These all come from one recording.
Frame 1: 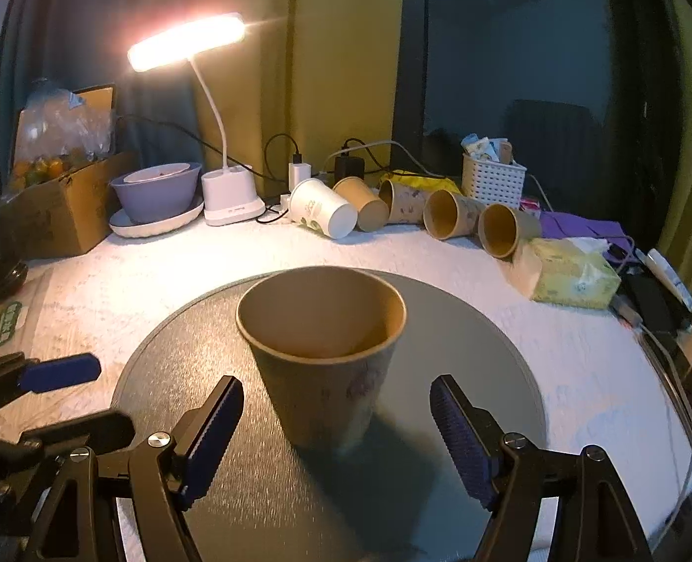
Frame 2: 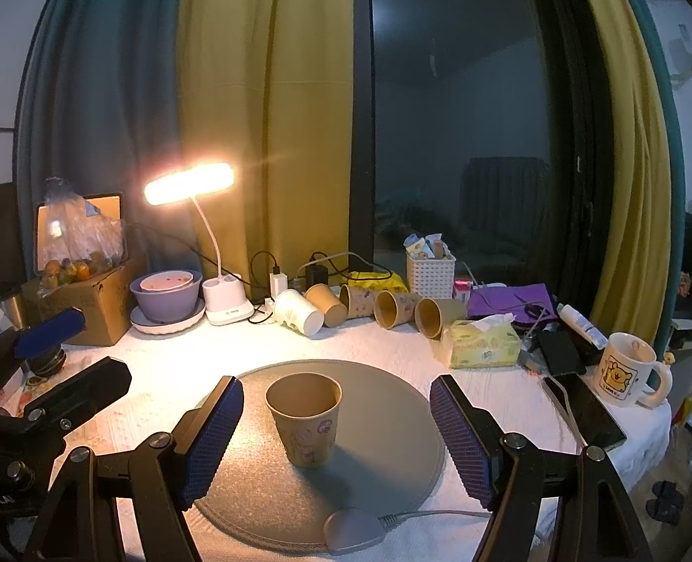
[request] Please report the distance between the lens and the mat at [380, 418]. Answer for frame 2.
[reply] 344 millimetres
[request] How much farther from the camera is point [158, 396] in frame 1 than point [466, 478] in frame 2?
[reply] 97 millimetres
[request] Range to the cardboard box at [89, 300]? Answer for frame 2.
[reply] 411 millimetres
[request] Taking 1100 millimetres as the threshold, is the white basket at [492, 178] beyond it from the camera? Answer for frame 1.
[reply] no
